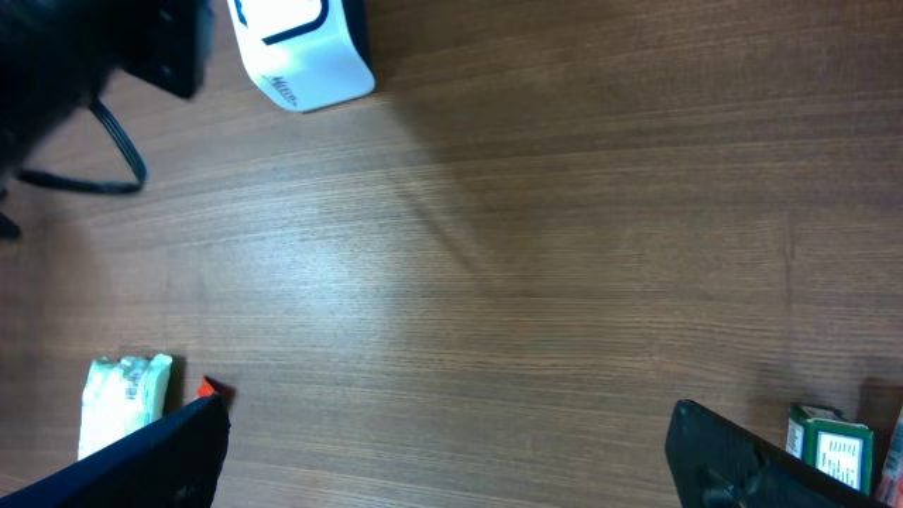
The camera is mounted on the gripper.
Operator: how much to move the arm left or right and up or down so it lines up with the green-bordered box at (x=828, y=442)
Give it in metres. Digits only. Positive means right and up.
Robot: (0.190, -0.109)
Operator: how far ahead of the gripper tips is the green-bordered box at (x=828, y=442) along its axis
Give it in metres. Digits only.
Robot: 0.096
